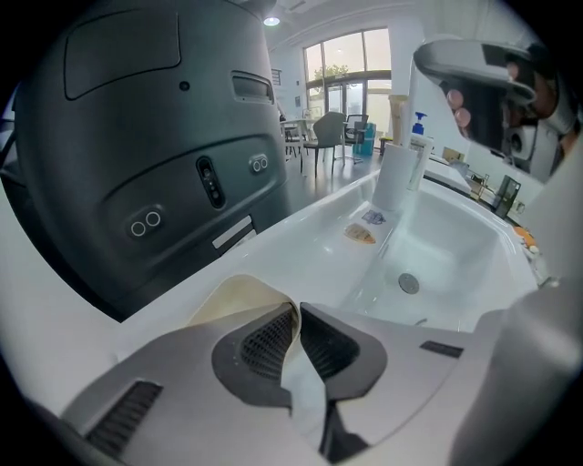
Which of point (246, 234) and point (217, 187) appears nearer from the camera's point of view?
point (217, 187)

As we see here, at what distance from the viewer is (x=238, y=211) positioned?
26.0 centimetres

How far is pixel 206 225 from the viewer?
0.692 feet

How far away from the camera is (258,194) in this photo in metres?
0.29

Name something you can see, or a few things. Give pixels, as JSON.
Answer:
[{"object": "large black machine", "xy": [155, 136]}, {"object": "basin", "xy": [447, 240]}]

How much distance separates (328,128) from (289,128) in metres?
0.90

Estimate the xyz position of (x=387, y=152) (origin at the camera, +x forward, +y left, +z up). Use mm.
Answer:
(183, -157, 138)

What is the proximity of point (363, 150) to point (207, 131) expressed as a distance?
378.3 cm

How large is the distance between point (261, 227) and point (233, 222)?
0.277 feet

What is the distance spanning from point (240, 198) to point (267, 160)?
0.11 metres

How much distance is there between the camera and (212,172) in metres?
0.19

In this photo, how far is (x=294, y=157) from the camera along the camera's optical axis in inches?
104.49

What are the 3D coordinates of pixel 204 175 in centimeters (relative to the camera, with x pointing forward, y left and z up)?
(18.4, 13.9, 9.4)

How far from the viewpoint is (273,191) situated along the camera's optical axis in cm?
33.4

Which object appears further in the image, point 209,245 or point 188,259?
point 209,245

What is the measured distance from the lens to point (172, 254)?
17.3 cm

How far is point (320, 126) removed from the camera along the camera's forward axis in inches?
50.61
